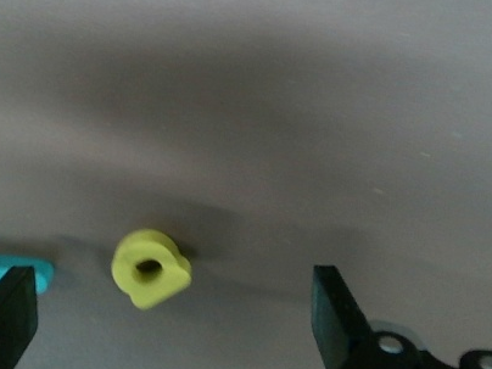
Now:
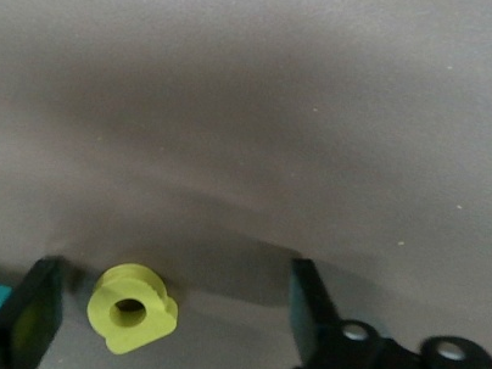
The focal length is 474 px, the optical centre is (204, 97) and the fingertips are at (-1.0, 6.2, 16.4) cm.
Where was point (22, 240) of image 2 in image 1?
[47, 218]
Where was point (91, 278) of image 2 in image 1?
[112, 244]
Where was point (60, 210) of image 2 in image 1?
[78, 188]
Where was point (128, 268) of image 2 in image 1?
[144, 233]
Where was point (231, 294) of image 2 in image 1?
[237, 250]
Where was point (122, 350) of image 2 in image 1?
[145, 305]
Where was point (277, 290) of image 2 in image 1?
[281, 256]
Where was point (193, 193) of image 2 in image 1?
[195, 167]
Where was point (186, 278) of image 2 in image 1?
[196, 239]
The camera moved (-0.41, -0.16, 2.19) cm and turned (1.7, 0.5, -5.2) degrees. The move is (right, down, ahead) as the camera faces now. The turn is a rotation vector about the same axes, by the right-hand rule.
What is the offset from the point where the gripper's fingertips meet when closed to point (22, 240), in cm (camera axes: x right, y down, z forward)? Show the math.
Same point in image 1: (47, 218)
Lens distortion: small
Without the rotation = (47, 218) rotated by (-1.7, -0.5, 5.2) degrees = (30, 218)
Disparity in y = 218 - 240 = -22 px
Pixels from centre = 218 - 97 = 121 px
Depth = (focal length × move down - pixels from centre × move ahead) / disparity = (474 × (-0.16) - 121 × 2.19) / (-22) = (-75.84 - 264.99) / (-22) = -340.83 / (-22) = 15.5 cm
Right of the camera = (x - centre x) × depth / focal length = (22 - 204) × 15.5 / 474 = -6.0 cm
Down from the camera = (y - centre y) × depth / focal length = (240 - 97) × 15.5 / 474 = 4.7 cm
From the fingertips = (right, down, depth) - fingertips = (-6.0, 4.7, 15.5) - (-1.0, 6.2, 16.4) = (-5.0, -1.5, -0.9) cm
Is that point where the fingertips would close? maybe
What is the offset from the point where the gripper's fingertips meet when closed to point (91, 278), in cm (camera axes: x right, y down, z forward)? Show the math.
Same point in image 1: (112, 244)
Lens distortion: small
Without the rotation = (112, 244) rotated by (-1.7, -0.5, 5.2) degrees = (93, 251)
Disparity in y = 251 - 278 = -27 px
Pixels from centre = 251 - 97 = 154 px
Depth = (focal length × move down - pixels from centre × move ahead) / disparity = (474 × (-0.16) - 154 × 2.19) / (-27) = (-75.84 - 337.26) / (-27) = -413.1 / (-27) = 15.3 cm
Right of the camera = (x - centre x) × depth / focal length = (91 - 204) × 15.3 / 474 = -3.6 cm
Down from the camera = (y - centre y) × depth / focal length = (278 - 97) × 15.3 / 474 = 5.8 cm
From the fingertips = (right, down, depth) - fingertips = (-3.6, 5.8, 15.3) - (-1.0, 6.2, 16.4) = (-2.6, -0.4, -1.1) cm
Is that point where the fingertips would close? maybe
